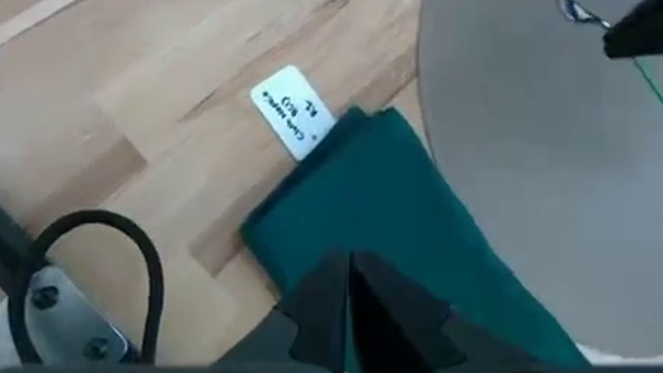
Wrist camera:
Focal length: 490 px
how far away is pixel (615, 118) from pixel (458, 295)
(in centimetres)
20.6 cm.
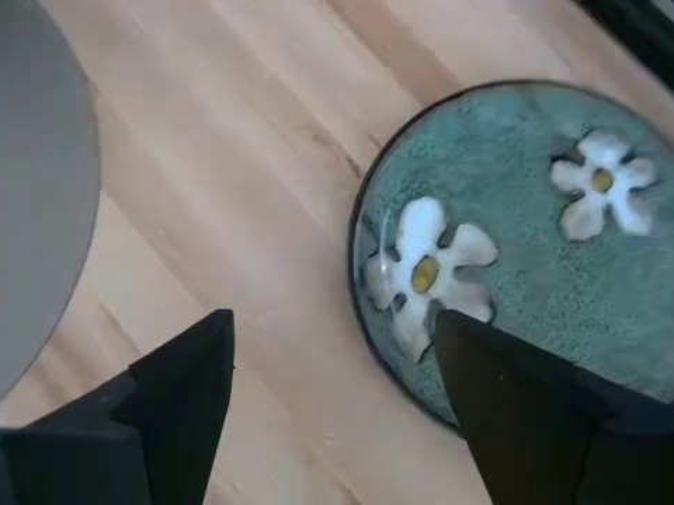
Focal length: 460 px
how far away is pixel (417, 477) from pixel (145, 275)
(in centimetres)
19.9 cm.
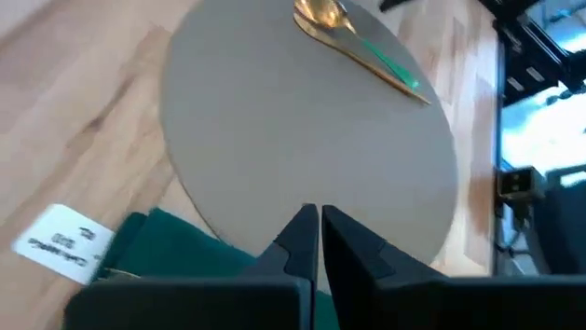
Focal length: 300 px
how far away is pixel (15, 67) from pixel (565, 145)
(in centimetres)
352.9 cm.
